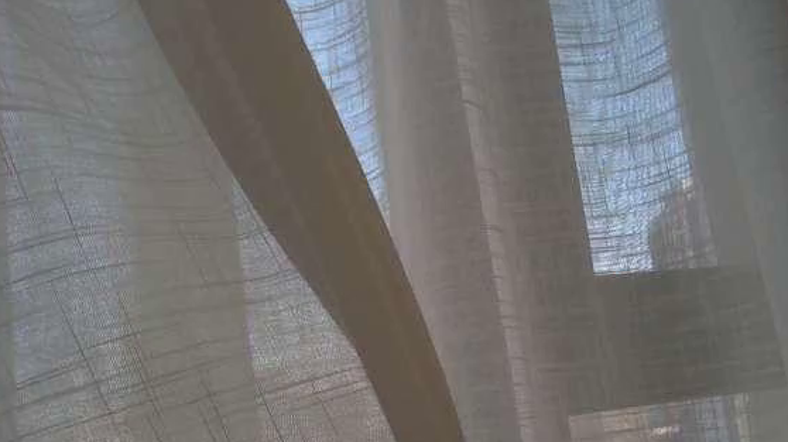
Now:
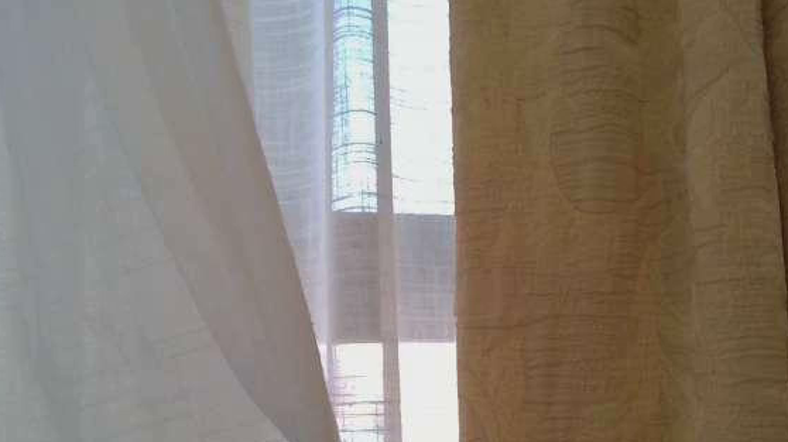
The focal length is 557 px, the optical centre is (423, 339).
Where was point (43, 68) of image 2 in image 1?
out of view
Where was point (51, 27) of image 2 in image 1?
out of view
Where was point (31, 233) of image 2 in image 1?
out of view
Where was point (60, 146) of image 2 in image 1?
out of view
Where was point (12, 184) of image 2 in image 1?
out of view
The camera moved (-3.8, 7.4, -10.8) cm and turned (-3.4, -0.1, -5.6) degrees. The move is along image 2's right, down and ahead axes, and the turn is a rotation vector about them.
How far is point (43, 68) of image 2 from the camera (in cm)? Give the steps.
In image 1: out of view, so can't triangulate
Estimated depth ≈ 62.5 cm
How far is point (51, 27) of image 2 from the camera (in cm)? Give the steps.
In image 1: out of view, so can't triangulate
Estimated depth ≈ 62.6 cm
